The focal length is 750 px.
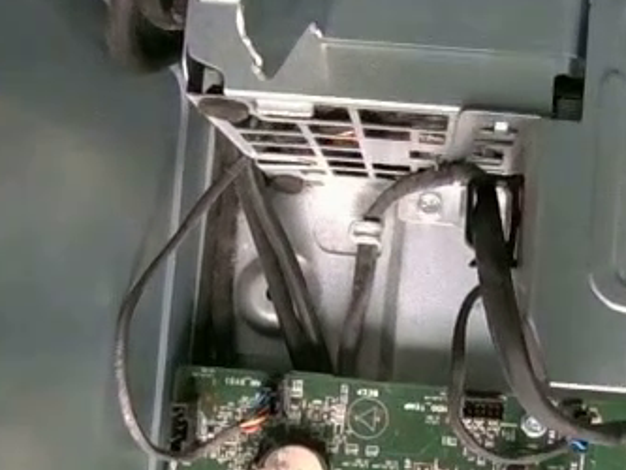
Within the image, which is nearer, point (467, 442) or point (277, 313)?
point (467, 442)

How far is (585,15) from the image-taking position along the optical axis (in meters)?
0.15

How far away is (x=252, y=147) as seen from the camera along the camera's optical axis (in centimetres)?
20.9

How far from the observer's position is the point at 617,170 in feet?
0.46

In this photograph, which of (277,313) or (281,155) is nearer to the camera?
(281,155)

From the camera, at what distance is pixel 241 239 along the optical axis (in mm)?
251

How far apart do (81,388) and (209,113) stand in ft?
0.23

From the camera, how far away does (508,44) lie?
0.484 ft

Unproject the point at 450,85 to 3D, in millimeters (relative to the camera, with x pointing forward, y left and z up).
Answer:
(149, -28, 30)

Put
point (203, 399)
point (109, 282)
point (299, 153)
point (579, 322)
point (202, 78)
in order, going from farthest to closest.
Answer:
point (203, 399)
point (299, 153)
point (109, 282)
point (202, 78)
point (579, 322)

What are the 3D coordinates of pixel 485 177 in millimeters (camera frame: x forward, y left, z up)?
(169, -40, 13)

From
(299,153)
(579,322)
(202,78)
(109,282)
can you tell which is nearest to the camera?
(579,322)

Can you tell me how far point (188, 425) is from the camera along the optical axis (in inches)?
8.97

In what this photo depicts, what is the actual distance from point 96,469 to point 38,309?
5.4cm

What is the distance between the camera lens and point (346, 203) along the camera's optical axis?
0.815 feet

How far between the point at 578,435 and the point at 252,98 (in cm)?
11.2

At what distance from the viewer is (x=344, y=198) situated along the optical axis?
0.815ft

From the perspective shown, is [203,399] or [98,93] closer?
[98,93]

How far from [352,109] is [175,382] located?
4.45 inches

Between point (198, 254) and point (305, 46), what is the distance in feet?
0.36

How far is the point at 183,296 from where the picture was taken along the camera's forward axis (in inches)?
9.41

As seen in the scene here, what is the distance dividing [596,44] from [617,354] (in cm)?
6.1

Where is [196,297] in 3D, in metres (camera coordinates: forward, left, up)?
(0.249, 0.038, -0.021)
